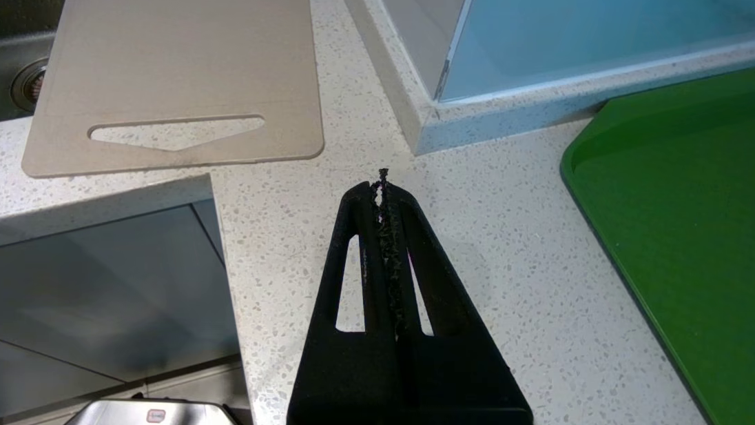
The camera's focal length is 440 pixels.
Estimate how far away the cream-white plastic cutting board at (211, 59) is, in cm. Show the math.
Physical span ≈ 24.1 cm
Opposite edges: (46, 71), (313, 52)
Span in pixels = √((313 − 46)² + (71 − 52)²) = 268 px
Depth = focal length × physical span ÷ span in pixels = 440 × 24.1 ÷ 268 = 39.6 cm
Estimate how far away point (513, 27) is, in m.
0.288
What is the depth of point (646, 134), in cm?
38.0
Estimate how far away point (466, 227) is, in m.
0.337
